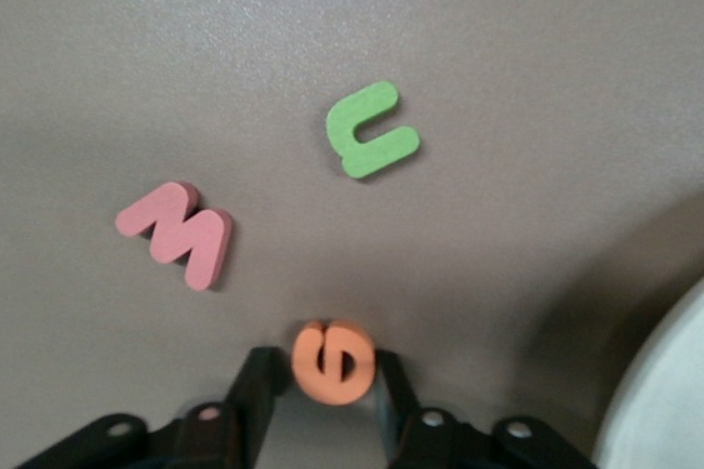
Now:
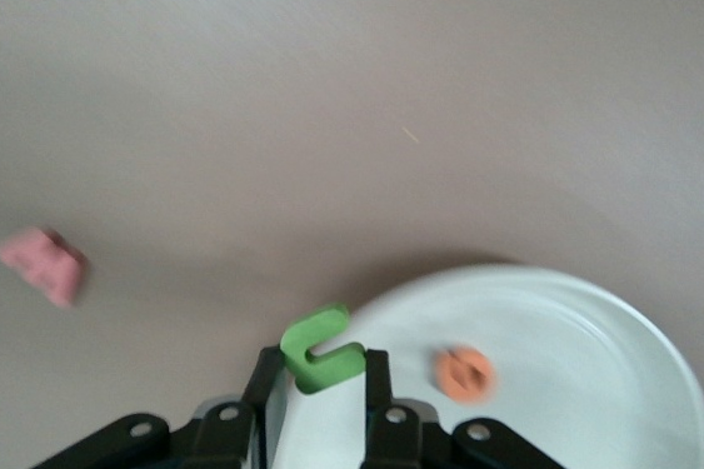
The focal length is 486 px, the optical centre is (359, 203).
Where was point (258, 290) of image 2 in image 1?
[499, 253]
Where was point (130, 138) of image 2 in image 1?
[296, 36]
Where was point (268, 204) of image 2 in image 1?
[509, 116]
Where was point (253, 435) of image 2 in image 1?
on the gripper
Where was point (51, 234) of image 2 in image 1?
[187, 191]
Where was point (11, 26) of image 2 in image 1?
out of view
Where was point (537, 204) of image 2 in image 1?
out of view
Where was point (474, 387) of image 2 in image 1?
out of view
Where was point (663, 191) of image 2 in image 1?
out of view
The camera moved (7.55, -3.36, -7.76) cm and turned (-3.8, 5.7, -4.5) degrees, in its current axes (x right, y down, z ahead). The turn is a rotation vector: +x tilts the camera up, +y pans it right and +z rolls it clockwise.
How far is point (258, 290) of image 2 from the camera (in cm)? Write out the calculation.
In image 1: (499, 253)
Lens distortion: small
Corrected for the turn = (499, 253) rotated by (3.8, -5.7, 4.5) degrees = (444, 228)
Disparity in x = 444 - 258 = 186 px
Pixels from centre = 444 - 359 = 85 px
Depth = (focal length * move right - pixels from centre * move ahead) / disparity = (486 * 7.55 - 85 * (-7.76)) / 186 = (3669.3 - (-659.6)) / 186 = 4328.9 / 186 = 23.3 cm
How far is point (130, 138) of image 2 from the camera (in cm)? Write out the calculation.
In image 1: (296, 36)
Lens distortion: small
Corrected for the turn = (296, 36) rotated by (3.8, -5.7, 4.5) degrees = (259, -11)
Disparity in y = -11 - 138 = -149 px
Pixels from centre = -11 - 203 = -214 px
Depth = (focal length * move down - pixels from centre * move ahead) / disparity = (486 * (-3.36) - (-214) * (-7.76)) / (-149) = (-1632.96 - 1660.64) / (-149) = -3293.6 / (-149) = 22.1 cm
